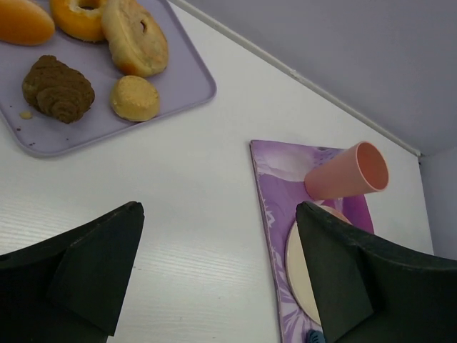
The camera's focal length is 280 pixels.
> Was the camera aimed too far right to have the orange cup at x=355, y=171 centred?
no
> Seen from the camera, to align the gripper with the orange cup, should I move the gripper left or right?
right
